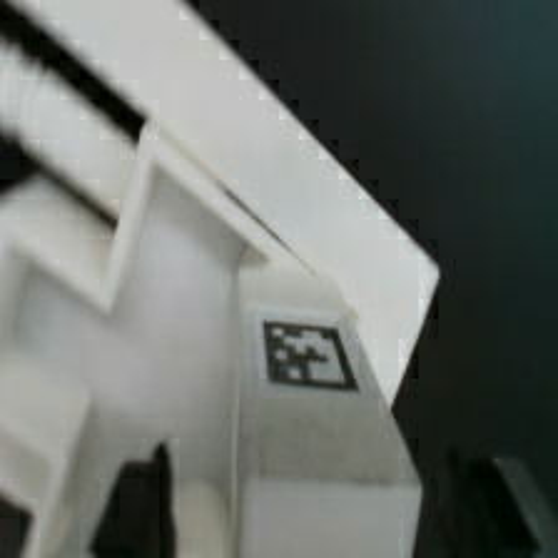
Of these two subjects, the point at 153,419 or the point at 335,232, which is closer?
the point at 335,232

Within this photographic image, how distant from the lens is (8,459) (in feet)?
0.43

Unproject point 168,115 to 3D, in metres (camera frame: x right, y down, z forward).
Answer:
(-0.033, -0.025, 0.112)

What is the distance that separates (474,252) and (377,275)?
0.06 metres

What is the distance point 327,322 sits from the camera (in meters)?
0.10

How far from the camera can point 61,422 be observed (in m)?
0.13

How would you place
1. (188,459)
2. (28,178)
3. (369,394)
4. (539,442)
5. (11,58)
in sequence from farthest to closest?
(539,442), (188,459), (28,178), (11,58), (369,394)

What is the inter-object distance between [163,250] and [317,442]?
0.294 feet

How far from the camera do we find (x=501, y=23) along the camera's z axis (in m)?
0.15

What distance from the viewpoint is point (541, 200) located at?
161 millimetres

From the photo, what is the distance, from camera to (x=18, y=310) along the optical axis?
14.0 cm

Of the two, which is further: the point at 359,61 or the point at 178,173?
the point at 359,61

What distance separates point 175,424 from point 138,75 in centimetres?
7.9

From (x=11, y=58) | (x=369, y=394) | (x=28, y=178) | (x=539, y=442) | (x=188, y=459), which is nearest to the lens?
(x=369, y=394)

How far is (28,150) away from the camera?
0.13m

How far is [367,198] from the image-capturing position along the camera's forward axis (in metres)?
0.12

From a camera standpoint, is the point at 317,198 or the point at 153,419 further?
the point at 153,419

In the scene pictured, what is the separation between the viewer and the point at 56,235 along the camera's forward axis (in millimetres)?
118

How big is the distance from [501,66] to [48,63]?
161 mm

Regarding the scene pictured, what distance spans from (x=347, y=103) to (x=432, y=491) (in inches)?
4.22

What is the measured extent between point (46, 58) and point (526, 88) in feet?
0.57

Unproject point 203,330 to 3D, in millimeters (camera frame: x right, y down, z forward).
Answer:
(-31, 12, 150)

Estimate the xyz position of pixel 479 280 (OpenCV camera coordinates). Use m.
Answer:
(0.082, 0.001, 0.164)
